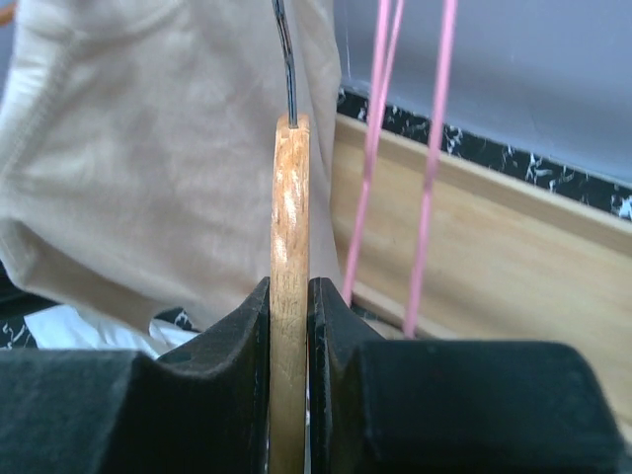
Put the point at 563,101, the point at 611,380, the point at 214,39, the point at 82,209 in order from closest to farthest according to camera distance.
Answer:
the point at 82,209, the point at 214,39, the point at 611,380, the point at 563,101

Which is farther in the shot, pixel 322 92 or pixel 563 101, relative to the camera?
pixel 563 101

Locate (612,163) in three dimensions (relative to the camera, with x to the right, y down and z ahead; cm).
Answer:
(41.3, -10.8, 53.6)

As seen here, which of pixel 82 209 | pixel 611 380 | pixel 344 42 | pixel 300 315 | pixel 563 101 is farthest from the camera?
pixel 344 42

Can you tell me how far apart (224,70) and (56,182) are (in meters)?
0.166

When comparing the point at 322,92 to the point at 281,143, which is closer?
the point at 281,143

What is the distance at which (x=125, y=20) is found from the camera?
22.4cm

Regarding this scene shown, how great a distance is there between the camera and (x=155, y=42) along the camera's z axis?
24.7cm

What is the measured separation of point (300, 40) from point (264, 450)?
40.9 cm

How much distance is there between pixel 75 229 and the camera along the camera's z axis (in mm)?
220

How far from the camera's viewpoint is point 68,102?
0.203 m

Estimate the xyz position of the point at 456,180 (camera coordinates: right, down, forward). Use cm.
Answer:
(20.2, -8.7, 55.9)

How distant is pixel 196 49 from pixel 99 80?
0.086 meters

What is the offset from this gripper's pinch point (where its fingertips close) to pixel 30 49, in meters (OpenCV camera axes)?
(-0.130, -0.109, 0.036)

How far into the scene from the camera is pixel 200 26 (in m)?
0.278

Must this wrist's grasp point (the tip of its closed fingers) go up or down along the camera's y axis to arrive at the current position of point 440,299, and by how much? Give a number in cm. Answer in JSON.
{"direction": "down", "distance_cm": 6.0}

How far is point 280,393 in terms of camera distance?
10.3cm

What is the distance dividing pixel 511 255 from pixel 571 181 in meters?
0.151

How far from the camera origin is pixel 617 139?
0.508 m

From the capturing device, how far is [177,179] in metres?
0.298

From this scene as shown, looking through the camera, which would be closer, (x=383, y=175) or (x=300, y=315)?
(x=300, y=315)

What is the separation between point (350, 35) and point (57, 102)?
52.2 centimetres

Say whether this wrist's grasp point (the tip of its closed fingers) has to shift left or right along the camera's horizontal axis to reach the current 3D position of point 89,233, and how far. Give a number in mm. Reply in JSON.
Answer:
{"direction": "left", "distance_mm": 126}

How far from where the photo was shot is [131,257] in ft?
0.844

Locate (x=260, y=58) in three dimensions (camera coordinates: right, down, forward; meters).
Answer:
(-0.051, -0.166, 0.352)

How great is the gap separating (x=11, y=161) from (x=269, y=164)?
0.783 ft

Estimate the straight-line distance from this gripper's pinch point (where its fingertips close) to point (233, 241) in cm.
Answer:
22.5
